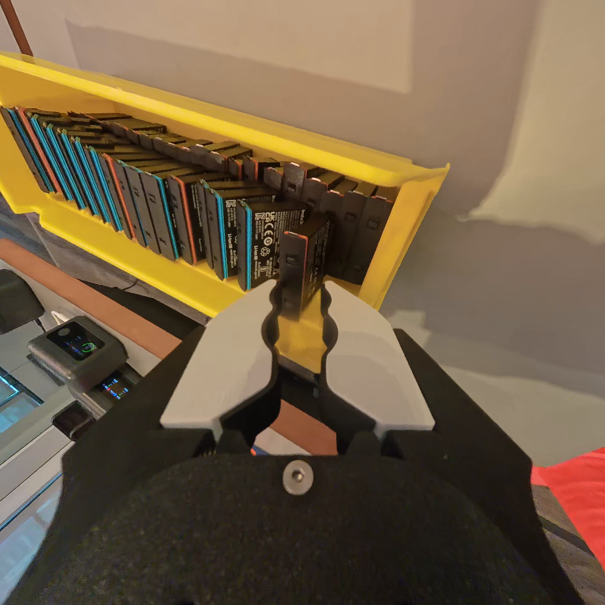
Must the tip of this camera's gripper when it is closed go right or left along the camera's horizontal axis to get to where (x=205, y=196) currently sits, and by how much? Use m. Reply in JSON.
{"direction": "left", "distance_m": 0.053}

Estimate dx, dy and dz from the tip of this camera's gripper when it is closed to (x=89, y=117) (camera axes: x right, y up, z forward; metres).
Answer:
(-0.163, 0.133, 0.051)

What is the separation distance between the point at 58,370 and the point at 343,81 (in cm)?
37.0

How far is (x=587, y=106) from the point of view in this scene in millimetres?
113

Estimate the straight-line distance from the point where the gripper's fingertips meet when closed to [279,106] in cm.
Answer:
12.5

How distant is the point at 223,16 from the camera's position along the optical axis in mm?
156

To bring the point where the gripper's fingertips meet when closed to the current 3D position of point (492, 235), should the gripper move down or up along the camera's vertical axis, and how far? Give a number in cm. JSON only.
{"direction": "up", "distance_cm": 3.2}

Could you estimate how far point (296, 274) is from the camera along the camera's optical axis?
0.131 metres

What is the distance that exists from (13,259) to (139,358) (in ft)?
0.819

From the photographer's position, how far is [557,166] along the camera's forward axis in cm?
12.7

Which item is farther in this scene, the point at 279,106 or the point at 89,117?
the point at 89,117

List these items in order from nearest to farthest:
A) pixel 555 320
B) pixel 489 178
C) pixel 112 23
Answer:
pixel 489 178, pixel 555 320, pixel 112 23

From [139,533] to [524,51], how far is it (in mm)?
207

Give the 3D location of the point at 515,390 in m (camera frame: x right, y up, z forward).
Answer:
(0.174, -0.072, 0.207)

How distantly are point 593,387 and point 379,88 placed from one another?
0.798ft

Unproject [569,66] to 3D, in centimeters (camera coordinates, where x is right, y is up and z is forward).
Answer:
(11.5, 10.2, 10.9)

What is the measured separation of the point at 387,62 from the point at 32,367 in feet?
16.346

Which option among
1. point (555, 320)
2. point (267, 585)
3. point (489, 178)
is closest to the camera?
point (267, 585)

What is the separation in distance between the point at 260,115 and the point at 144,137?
84 mm

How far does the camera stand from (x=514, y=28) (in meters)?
0.111

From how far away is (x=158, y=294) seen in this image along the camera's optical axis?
1.762m

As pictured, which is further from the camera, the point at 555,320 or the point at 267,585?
the point at 555,320

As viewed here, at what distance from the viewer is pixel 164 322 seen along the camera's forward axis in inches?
13.42

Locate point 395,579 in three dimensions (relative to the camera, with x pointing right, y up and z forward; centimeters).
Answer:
(1.4, -4.1, 3.8)

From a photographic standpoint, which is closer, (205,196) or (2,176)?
(205,196)

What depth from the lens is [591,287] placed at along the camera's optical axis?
0.148 m

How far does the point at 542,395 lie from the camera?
0.199m
